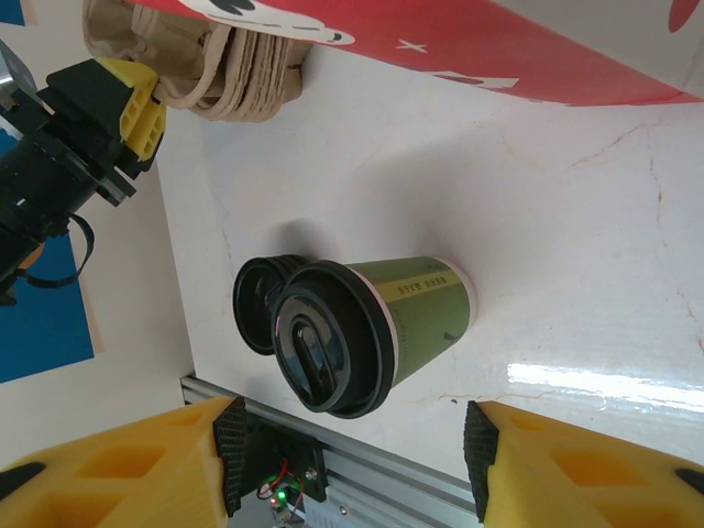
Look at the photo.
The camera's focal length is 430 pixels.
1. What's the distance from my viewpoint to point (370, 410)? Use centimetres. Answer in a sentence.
From where the picture was taken, point (370, 410) is about 22.5 centimetres away.
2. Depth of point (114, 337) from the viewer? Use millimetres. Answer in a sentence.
Point (114, 337) has a depth from the camera of 706 millimetres.
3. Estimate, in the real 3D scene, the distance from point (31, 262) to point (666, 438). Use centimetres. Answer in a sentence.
From point (31, 262) to point (666, 438) it is 44.6 centimetres.
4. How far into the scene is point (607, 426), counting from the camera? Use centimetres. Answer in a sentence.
From the lens, point (607, 426) is about 24.1 centimetres away.
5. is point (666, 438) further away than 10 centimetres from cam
Yes
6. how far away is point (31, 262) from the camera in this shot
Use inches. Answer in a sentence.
The distance from the camera to point (31, 262) is 13.5 inches.
